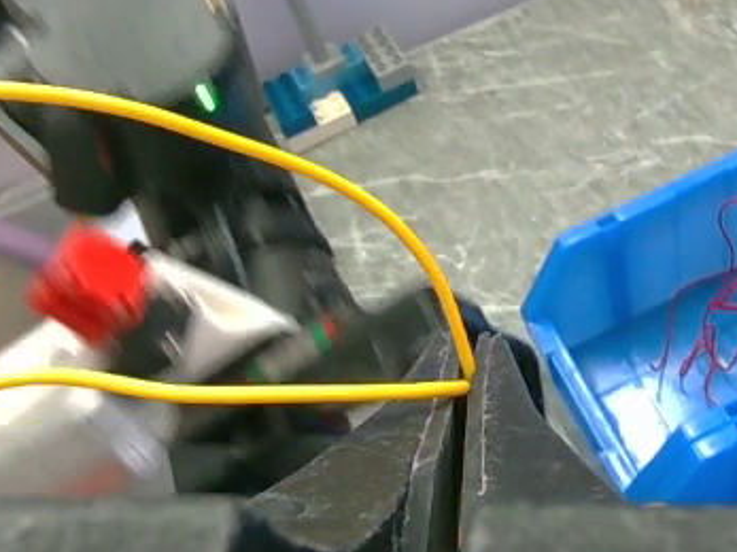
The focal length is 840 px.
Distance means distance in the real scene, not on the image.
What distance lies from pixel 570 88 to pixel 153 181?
0.527m

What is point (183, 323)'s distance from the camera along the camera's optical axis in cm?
22.0

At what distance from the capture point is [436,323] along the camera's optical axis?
0.227 m

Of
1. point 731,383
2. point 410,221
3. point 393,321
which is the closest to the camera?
point 393,321

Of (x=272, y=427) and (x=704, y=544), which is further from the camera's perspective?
(x=272, y=427)

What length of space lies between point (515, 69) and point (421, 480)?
0.713 m

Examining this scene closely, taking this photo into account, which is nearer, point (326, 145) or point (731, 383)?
point (731, 383)

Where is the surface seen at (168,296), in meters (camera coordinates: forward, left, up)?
(0.218, 0.049, -0.005)

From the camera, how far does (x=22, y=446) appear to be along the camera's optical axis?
0.197m

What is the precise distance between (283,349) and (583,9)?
2.103 feet

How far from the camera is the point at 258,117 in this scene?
10.67 inches

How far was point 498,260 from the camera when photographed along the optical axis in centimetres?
63.8

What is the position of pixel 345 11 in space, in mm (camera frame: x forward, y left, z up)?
(801, 21, 252)

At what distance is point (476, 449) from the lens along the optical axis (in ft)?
0.305

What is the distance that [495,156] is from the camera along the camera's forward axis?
69.9 cm

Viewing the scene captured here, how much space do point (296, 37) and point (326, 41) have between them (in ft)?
0.099

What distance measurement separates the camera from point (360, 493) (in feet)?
0.266
